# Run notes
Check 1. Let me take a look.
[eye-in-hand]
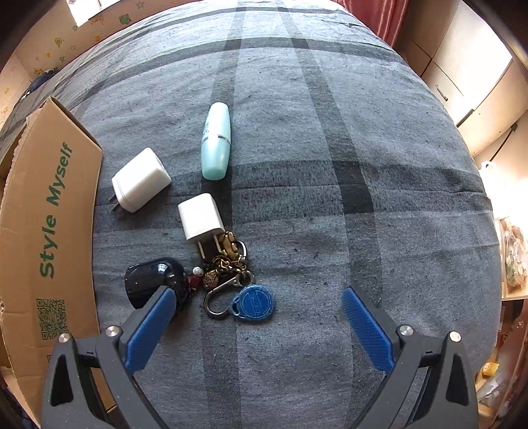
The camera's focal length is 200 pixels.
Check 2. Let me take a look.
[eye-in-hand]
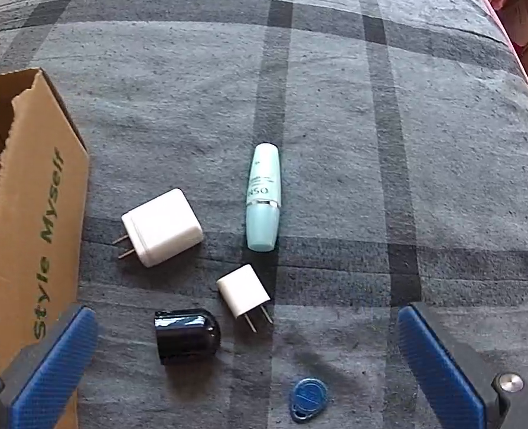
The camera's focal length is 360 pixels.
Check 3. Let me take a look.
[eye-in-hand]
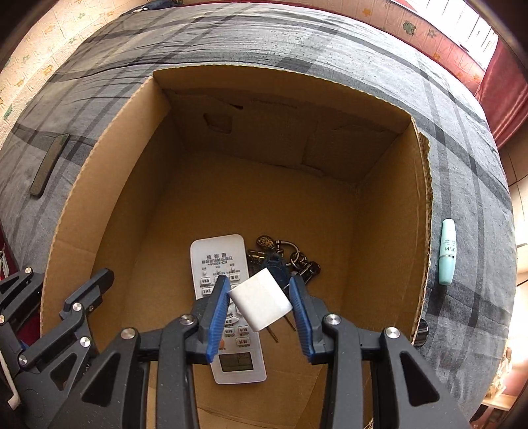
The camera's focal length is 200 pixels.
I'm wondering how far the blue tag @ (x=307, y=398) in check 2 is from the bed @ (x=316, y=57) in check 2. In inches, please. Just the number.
12.9

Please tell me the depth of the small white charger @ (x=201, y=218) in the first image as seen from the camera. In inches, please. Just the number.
5.6

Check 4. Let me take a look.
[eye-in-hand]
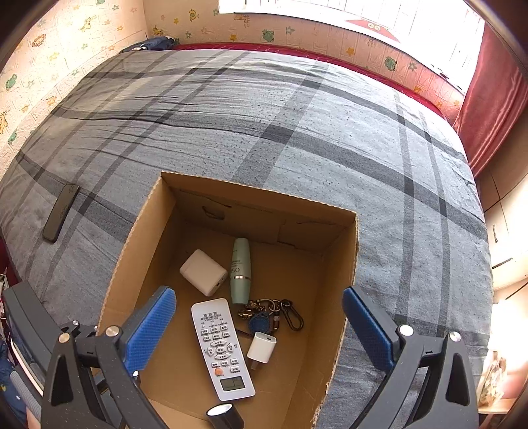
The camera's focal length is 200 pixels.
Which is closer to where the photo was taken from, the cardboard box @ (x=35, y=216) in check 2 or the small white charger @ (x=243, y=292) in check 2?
cardboard box

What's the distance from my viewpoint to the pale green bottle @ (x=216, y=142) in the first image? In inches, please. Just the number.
6.3

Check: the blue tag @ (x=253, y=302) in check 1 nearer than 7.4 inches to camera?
Yep.

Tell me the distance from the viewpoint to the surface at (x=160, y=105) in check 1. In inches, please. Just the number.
7.9

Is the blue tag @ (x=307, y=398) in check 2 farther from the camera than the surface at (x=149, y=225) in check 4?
Yep.

